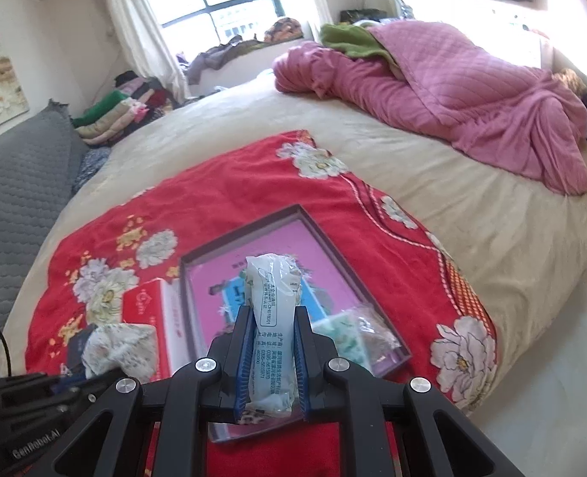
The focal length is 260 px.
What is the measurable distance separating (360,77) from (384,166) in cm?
44.1

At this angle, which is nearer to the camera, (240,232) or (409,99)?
(240,232)

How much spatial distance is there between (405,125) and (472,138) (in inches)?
7.74

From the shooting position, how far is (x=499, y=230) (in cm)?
34.1

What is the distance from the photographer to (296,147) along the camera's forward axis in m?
0.660

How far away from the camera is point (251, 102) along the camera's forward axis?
1.154 m

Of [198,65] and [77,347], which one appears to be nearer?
[77,347]

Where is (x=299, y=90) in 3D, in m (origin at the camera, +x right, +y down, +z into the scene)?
(0.035, -0.655, 1.046)

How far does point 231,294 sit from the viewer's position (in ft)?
1.241

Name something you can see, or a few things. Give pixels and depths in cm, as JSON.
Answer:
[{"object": "plastic tissue pack", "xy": [274, 290], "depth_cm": 11.2}]

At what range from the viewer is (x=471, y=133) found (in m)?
0.489

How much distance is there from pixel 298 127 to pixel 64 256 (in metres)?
0.826

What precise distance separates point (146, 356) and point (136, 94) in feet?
8.189

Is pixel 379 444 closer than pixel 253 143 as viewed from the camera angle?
Yes

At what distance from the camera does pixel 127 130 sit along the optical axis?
1.545 metres

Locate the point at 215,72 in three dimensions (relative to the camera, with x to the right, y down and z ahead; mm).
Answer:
(-807, -1803, 2359)

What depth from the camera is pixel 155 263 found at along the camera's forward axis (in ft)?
1.556

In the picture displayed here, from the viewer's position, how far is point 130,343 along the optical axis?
0.476 ft
